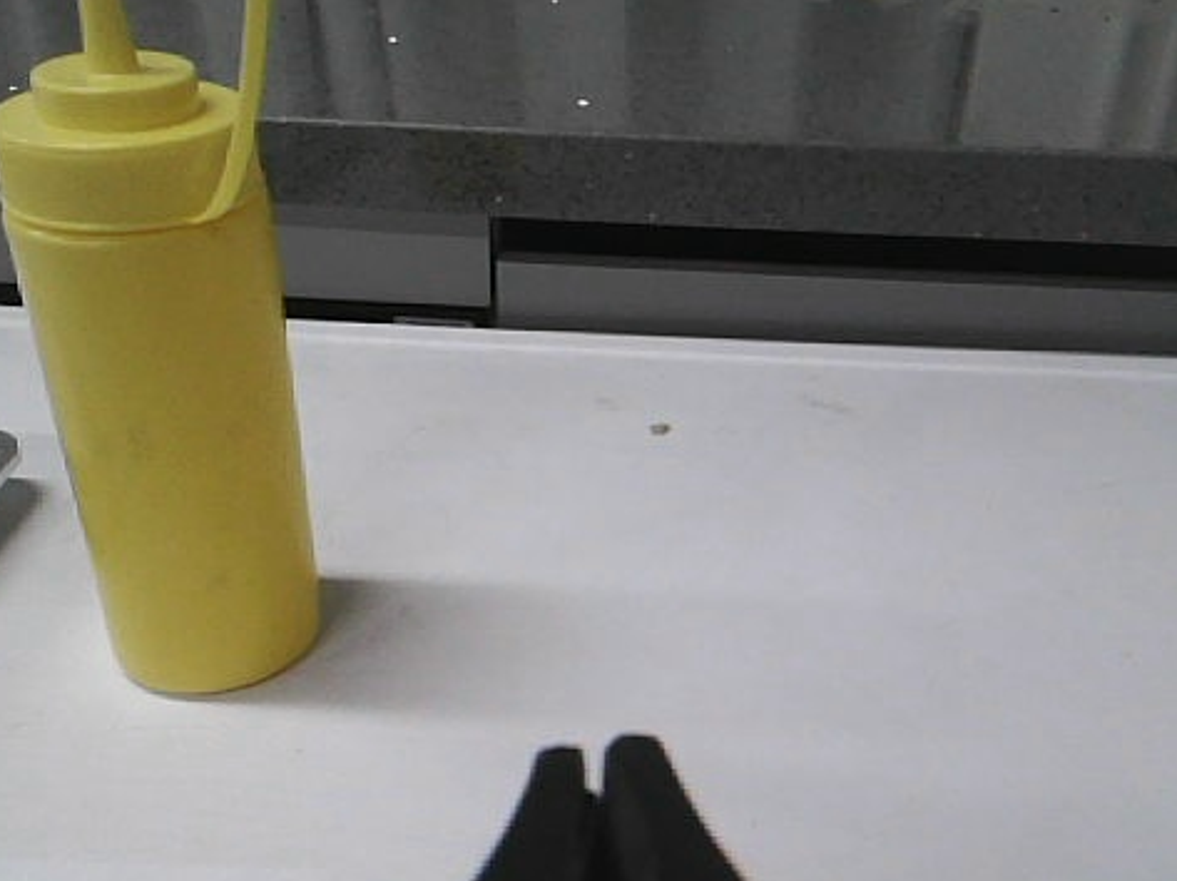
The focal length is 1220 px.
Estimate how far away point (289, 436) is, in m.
0.346
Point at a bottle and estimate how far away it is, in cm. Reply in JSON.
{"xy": [138, 217], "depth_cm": 28.2}
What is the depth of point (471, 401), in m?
0.526
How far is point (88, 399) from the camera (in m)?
0.307
